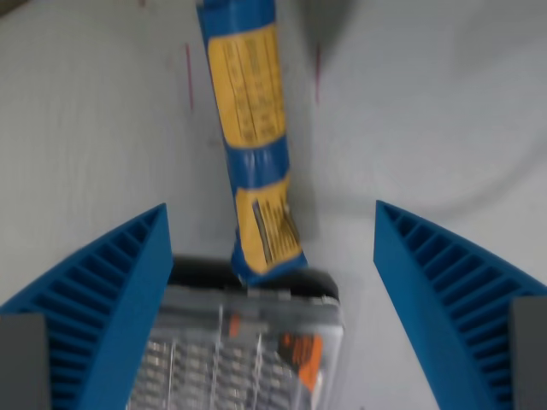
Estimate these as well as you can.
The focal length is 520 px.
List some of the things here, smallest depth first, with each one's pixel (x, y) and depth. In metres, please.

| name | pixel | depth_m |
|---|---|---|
| blue and yellow tube | [240, 36] | 0.220 |
| clear plastic case | [206, 349] | 0.307 |

